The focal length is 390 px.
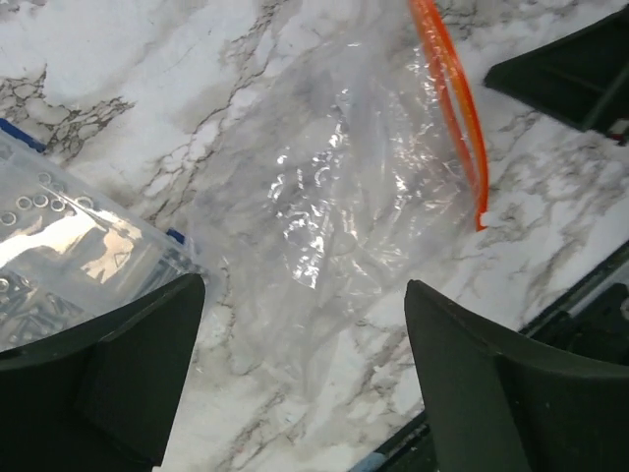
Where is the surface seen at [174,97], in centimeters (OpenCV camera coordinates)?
(-10.8, -10.9, 29.1)

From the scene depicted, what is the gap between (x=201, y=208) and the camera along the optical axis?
0.30 meters

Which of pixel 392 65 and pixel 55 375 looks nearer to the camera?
pixel 55 375

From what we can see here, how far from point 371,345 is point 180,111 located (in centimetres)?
26.3

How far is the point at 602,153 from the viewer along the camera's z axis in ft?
1.46

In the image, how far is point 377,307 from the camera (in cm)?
36.6

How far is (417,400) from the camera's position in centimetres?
39.1

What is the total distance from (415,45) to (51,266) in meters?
0.35

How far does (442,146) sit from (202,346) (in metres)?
0.29

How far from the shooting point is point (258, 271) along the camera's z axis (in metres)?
0.33

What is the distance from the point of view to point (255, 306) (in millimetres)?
326

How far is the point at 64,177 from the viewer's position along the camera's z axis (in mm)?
262

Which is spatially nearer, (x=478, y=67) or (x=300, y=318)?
(x=300, y=318)

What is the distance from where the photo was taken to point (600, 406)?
47 millimetres

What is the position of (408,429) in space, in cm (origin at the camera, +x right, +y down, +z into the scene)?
(9.4, 19.4, 39.4)

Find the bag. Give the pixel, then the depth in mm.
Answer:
[334,197], 341 mm

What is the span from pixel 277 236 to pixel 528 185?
0.921 ft

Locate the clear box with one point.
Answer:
(59, 246)

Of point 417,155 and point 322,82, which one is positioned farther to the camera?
point 417,155
